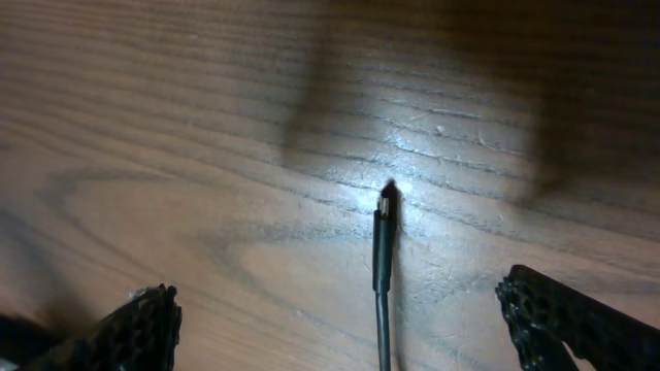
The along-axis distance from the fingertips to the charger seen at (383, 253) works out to 0.030 m.
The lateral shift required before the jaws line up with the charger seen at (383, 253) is 0.021 m to the right.
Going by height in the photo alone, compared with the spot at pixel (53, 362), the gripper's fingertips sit higher.
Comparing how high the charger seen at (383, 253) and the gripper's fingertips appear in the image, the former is higher.
